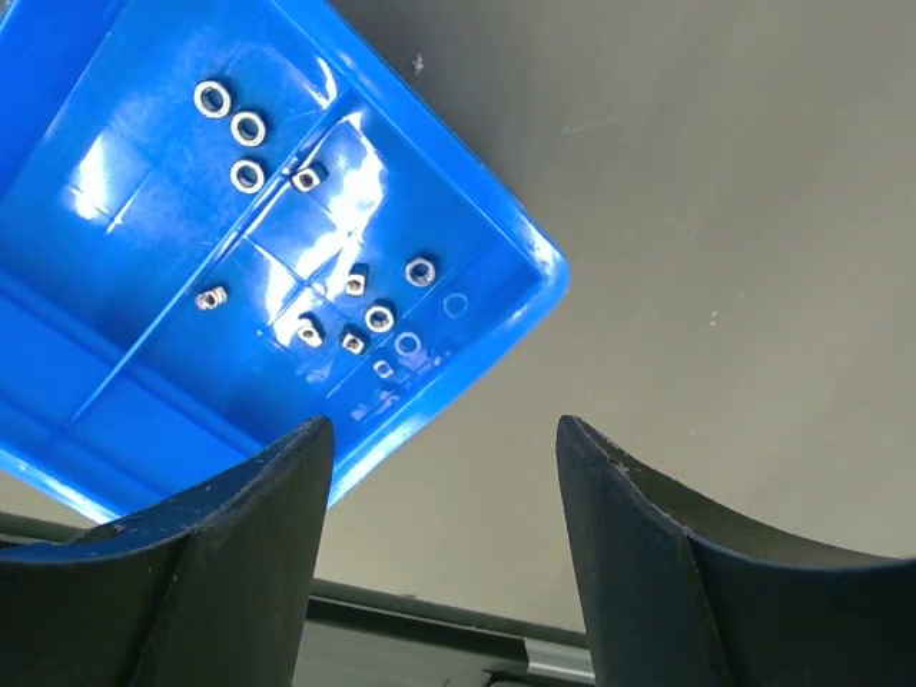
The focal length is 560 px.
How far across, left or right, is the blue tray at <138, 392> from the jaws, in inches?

left: 5.8 inches

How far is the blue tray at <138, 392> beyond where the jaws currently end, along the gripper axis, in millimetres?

74 millimetres

